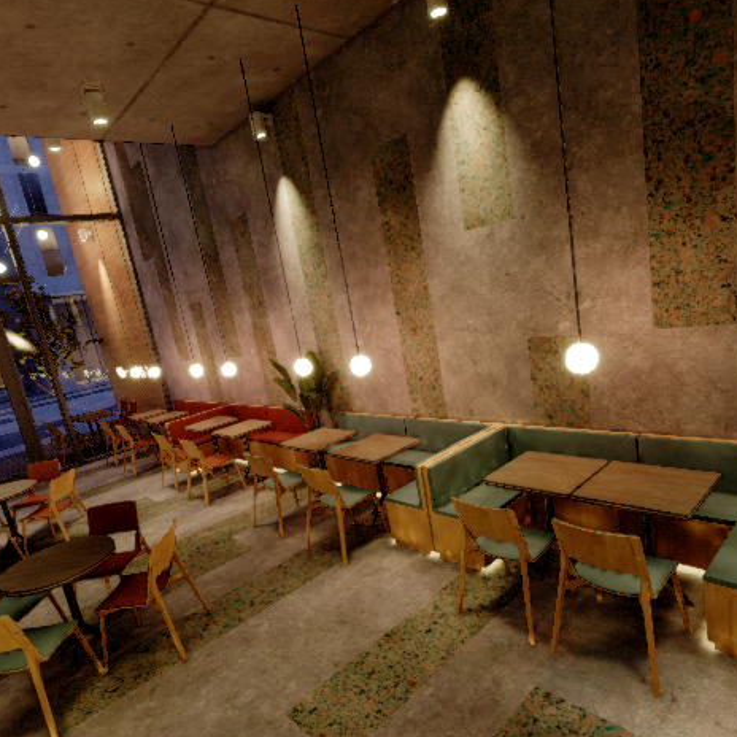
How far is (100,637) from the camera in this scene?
3554 millimetres

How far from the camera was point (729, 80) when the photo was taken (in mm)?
3242

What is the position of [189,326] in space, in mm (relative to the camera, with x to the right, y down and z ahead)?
(-3289, -735, 9288)

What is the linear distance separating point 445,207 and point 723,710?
4091 millimetres

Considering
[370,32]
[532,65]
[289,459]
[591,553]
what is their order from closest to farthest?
[591,553] → [532,65] → [370,32] → [289,459]

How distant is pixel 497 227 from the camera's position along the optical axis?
450cm

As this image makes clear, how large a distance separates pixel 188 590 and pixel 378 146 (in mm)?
4559

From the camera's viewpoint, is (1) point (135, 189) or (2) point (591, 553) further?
(1) point (135, 189)

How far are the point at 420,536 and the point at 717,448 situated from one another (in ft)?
7.43

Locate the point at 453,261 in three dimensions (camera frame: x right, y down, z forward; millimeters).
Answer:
(784, -982, 4896)

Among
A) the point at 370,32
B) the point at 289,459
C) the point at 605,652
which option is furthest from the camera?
the point at 289,459

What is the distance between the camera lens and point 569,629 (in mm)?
3059

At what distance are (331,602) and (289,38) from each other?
196 inches

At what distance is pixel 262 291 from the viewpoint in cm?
731

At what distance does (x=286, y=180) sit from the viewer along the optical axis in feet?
20.9

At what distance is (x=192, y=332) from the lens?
30.4 feet

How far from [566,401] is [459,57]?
298cm

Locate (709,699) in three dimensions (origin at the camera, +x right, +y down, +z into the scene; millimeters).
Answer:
(1672, 1635, 2427)

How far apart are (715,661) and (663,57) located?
360 centimetres

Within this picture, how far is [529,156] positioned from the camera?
13.7 ft

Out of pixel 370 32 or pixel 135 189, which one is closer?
pixel 370 32

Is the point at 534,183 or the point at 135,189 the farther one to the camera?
the point at 135,189

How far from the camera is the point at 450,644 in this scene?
122 inches
